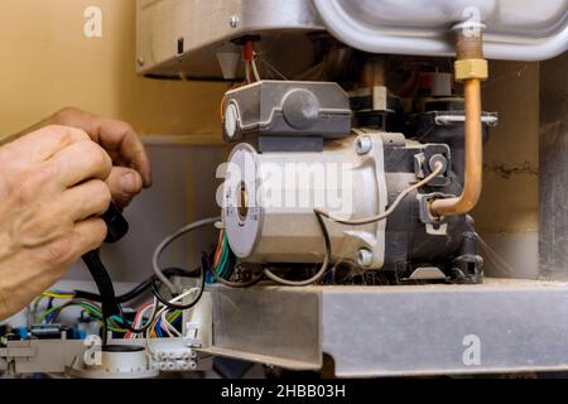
Q1. Is the brass nut less than 210 cm from the camera? Write 1 for yes and 0 for no.
A1. 1

Q2. Which is farther away in this picture, pixel [533, 168] or pixel [237, 8]?
A2. Pixel [533, 168].

Q3. What's the camera depth reading for pixel [135, 278]?
A3. 155.4 cm.

Q4. What's the distance between the cylindrical metal component at [471, 131] and the brass nut at [471, 70]?
A4. 4.9 cm.

Q5. From the camera, how far is the cylindrical metal component at [471, 131]?
A5. 112.4 cm.

Q6. i need the depth for pixel [374, 155]
A6. 115.2 cm.

Q7. how far between pixel [374, 155] and pixel [533, 168]
A7. 25.8 cm.

